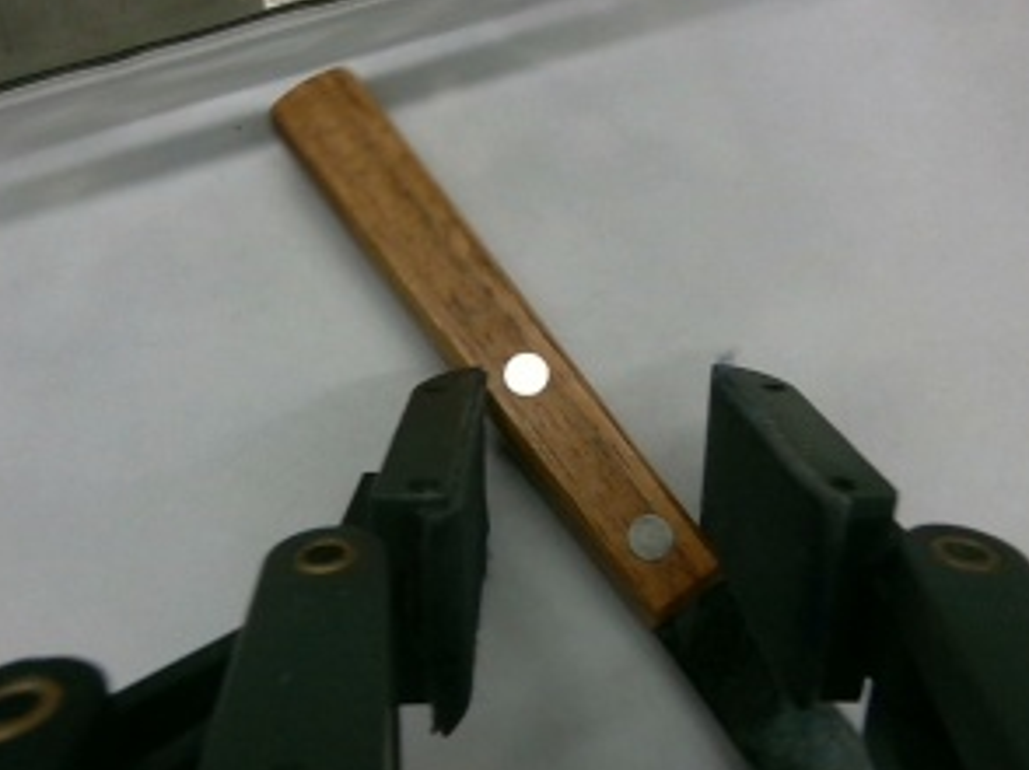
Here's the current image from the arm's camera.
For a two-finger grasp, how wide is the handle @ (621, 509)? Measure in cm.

Close to 1.1 cm.

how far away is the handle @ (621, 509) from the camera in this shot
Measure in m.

Close to 0.096 m.

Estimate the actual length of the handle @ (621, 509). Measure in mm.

87 mm end to end.

